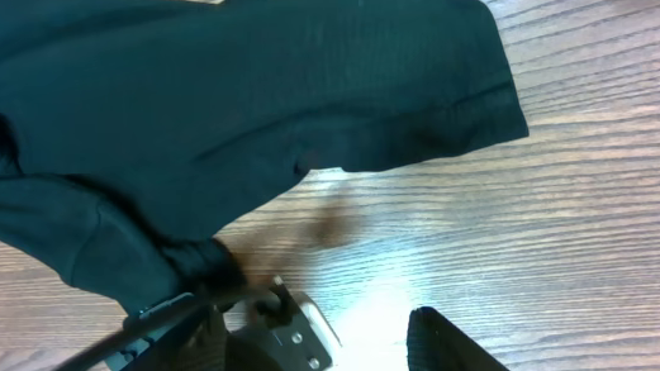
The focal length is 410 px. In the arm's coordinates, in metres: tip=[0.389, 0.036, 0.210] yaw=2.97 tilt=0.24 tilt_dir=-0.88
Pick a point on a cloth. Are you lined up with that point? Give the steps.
Cloth: pixel (124, 113)
Spot straight below the gripper: (371, 147)
Gap right in the image ≈ -0.192 m
Gap up in the image ≈ 0.022 m
Image right, in the arm's axes = (cos(yaw), sin(yaw)) = (cos(2.97), sin(2.97)) = (-0.985, 0.171)
Image up, in the arm's axes = (-sin(yaw), cos(yaw)) = (-0.171, -0.985)
Move = gap right · image right + gap up · image up = -0.192 · (-0.985, 0.171) + 0.022 · (-0.171, -0.985) = (0.185, -0.055) m
New position = tip + move = (0.389, 0.036) + (0.185, -0.055) = (0.574, -0.019) m
Distance to move = √(0.185² + (-0.055)²) = 0.193 m
Lined up (within 0.02 m)? 0.193 ≥ 0.02, so no
